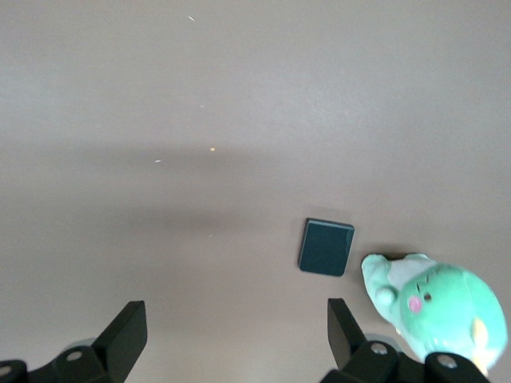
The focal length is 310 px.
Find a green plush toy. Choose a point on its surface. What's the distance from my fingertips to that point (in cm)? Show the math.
Where the fingertips would meet: pixel (237, 305), depth ≈ 16.4 cm
Green plush toy: pixel (439, 305), depth ≈ 32.3 cm
Forward = object depth - fingertip depth = 32.3 - 16.4 = 15.9 cm
Right of the fingertips ≈ 20.3 cm
Down from the fingertips ≈ 5.9 cm
Straight-line distance = √(forward² + right² + down²) = √(15.9² + 20.3² + 5.9²) = 26.5 cm
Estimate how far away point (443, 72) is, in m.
0.425
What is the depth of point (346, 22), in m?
0.415
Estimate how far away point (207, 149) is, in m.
0.453
